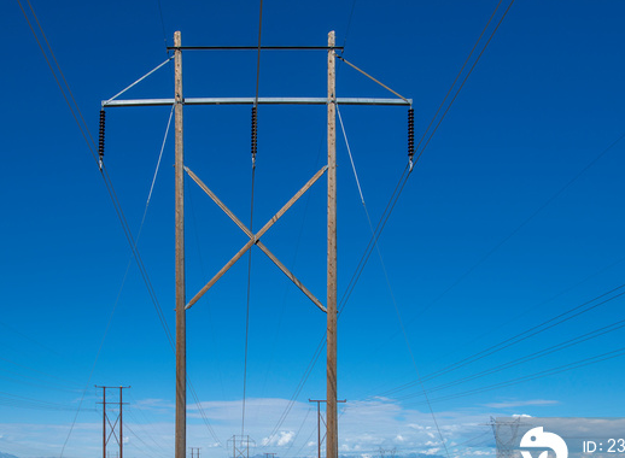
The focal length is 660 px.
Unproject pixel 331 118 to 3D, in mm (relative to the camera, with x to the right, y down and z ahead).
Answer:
(555, -3296, 19757)

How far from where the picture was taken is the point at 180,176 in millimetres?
19630

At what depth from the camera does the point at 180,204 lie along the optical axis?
64.1 ft

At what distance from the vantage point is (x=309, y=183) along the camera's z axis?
62.9 feet

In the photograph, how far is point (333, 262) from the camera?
62.8 ft

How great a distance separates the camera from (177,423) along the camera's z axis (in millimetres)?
18910

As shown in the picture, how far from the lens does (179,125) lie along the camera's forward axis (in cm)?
2006

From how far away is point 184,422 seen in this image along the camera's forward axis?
62.4 feet

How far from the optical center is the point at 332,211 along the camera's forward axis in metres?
19.3

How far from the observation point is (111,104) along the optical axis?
20306mm
